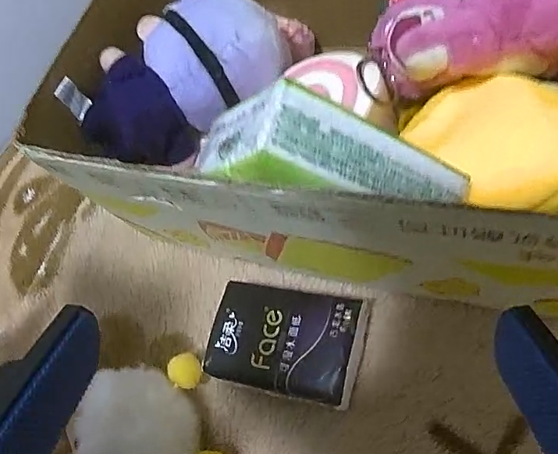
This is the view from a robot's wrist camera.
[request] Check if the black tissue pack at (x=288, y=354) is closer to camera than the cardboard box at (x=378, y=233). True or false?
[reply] False
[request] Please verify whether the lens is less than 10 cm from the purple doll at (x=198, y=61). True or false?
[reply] False
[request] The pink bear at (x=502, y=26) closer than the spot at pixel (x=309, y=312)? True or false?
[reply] True
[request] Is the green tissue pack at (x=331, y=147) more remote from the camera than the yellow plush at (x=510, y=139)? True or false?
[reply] False
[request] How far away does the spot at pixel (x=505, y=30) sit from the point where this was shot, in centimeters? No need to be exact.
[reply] Estimated at 17 cm.
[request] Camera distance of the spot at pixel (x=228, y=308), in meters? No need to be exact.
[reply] That's 0.22 m.
